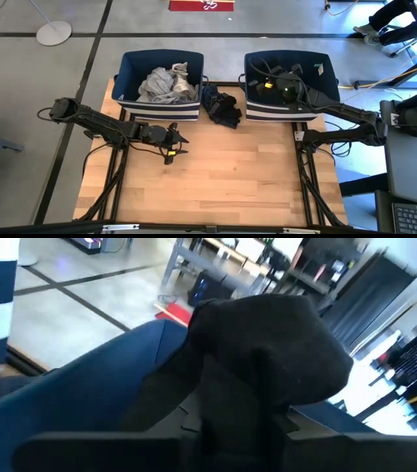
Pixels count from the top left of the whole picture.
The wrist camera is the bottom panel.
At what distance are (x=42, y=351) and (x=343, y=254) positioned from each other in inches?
113.37

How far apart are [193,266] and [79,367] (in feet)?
9.956

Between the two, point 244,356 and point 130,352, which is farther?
point 130,352

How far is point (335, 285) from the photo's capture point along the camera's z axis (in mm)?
2329

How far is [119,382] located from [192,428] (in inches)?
6.93

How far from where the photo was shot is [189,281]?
3.299 metres

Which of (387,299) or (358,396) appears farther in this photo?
(387,299)

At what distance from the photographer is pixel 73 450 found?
1.32 inches

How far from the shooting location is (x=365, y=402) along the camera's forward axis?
106.72 inches

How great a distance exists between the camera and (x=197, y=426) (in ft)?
0.197

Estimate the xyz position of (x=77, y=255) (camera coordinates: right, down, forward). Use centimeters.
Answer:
(-153.1, -117.8, 246.2)

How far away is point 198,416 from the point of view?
66 mm

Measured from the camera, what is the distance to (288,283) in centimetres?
261.7

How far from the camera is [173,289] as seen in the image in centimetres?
287.3

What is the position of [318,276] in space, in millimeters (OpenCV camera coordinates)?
(1283, -901, 2406)

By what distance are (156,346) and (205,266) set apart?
8.422 feet

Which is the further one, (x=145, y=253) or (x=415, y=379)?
(x=145, y=253)

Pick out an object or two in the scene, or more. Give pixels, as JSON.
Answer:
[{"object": "black garment", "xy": [274, 349]}]
